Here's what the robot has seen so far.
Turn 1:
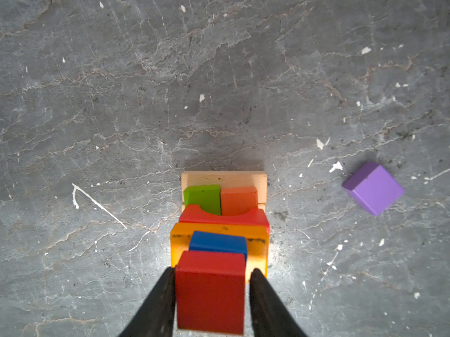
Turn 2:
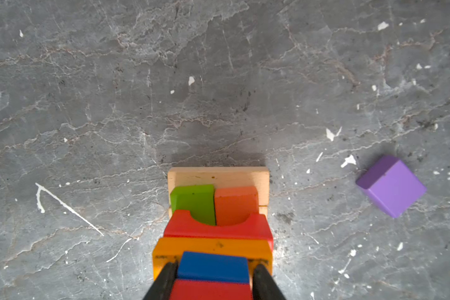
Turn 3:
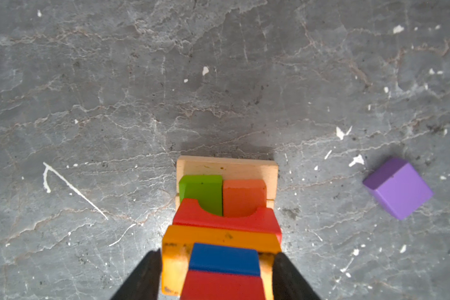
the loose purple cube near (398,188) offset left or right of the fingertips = Right 130 mm.
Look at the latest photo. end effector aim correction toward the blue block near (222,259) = Right 3 mm, up 6 mm.
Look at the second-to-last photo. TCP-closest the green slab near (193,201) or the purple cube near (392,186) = The green slab.
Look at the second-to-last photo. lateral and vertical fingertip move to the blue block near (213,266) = Right 0 mm, up 7 mm.
